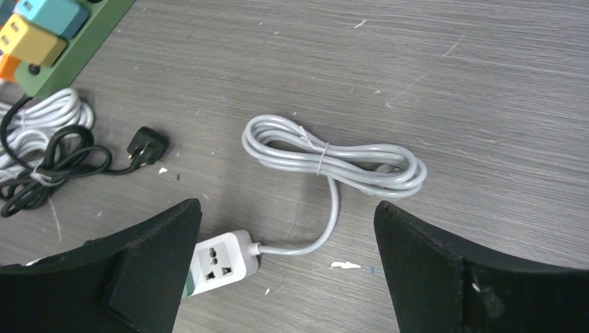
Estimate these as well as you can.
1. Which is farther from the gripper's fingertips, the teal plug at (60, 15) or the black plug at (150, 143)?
the teal plug
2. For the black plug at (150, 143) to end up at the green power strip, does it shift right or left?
left
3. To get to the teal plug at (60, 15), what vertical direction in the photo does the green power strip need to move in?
up
